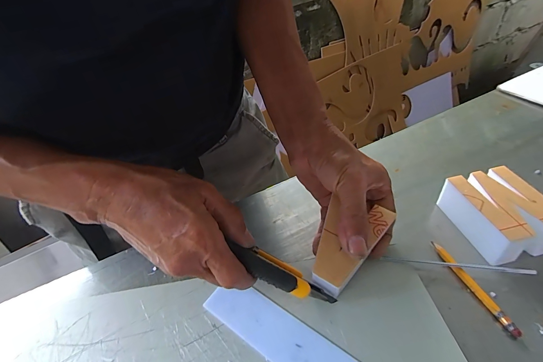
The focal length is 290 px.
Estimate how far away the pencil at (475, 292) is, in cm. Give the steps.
Opposite edges: (433, 242), (519, 337)
Actual size parallel to the image plane: about 11.6 cm
Size in pixels = sqrt((519 - 433)^2 + (337 - 242)^2) = 128 px
Distance from the camera = focal length * actual size / size in pixels = 290 * 11.6 / 128 = 26.3 cm
